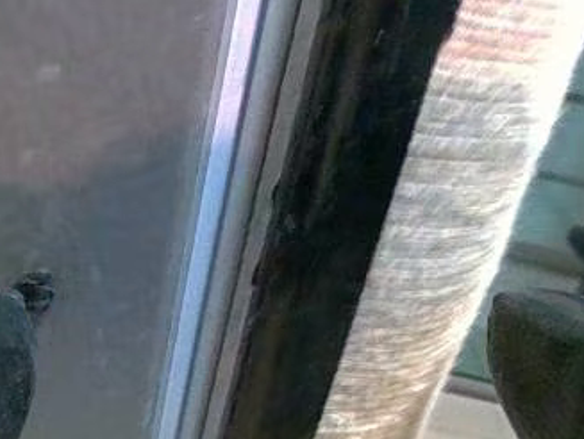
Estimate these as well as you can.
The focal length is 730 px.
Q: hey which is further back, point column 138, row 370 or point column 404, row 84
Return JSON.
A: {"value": "point column 138, row 370"}
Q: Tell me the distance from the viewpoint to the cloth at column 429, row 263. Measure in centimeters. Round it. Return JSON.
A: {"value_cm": 10}
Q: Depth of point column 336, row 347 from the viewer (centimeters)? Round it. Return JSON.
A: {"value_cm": 11}
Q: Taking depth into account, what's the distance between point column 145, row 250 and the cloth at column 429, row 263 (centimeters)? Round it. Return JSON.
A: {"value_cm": 4}
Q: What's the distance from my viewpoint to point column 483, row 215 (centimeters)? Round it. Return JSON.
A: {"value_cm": 10}
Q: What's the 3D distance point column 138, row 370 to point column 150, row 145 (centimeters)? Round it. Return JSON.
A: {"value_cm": 4}
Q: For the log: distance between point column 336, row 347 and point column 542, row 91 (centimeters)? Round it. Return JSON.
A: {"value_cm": 4}
